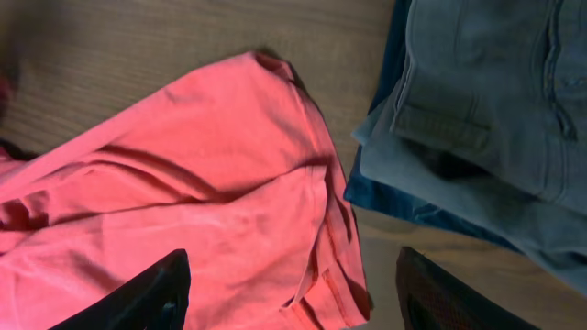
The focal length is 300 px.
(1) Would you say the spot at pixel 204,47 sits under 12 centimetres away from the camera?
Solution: Nope
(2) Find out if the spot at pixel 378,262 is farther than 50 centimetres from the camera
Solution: Nope
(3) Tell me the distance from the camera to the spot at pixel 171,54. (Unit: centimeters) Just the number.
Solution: 30.9
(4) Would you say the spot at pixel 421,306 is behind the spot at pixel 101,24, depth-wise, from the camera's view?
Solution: Nope
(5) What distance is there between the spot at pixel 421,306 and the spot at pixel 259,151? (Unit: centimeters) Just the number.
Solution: 22.9
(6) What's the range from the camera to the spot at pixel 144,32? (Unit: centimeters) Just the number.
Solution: 31.4
